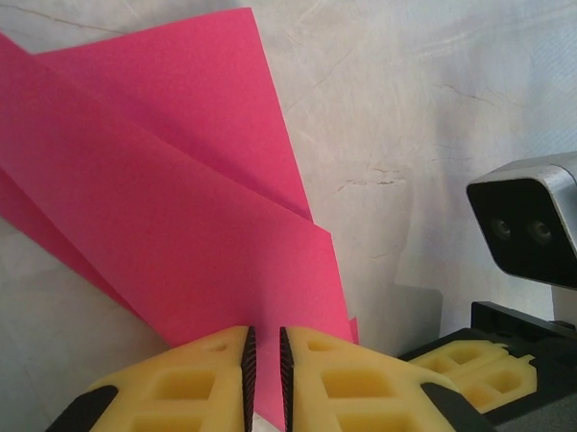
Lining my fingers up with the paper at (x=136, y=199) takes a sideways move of twenty-seven millimetres to the left.
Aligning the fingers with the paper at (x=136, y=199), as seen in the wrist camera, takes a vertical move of forty millimetres up.
